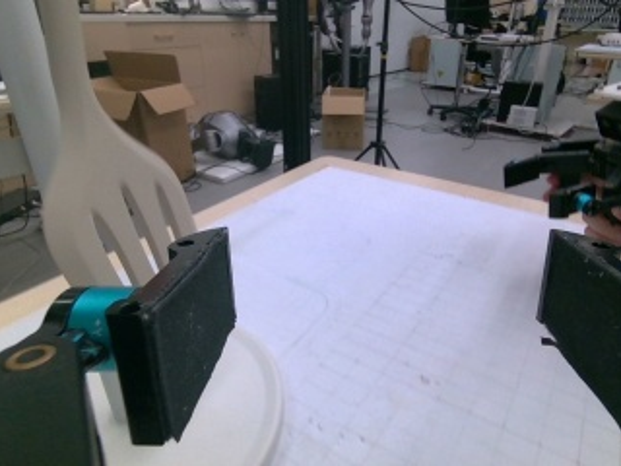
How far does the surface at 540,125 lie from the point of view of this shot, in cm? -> Maybe 330.9 cm.
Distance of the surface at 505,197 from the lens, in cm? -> It's 65.8 cm away.
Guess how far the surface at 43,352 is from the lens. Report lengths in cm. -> The surface at 43,352 sits about 6.4 cm away.
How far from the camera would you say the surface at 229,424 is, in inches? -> The surface at 229,424 sits about 11.3 in away.
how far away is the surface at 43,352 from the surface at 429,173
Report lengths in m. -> Approximately 2.666 m.
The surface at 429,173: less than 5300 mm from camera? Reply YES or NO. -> YES
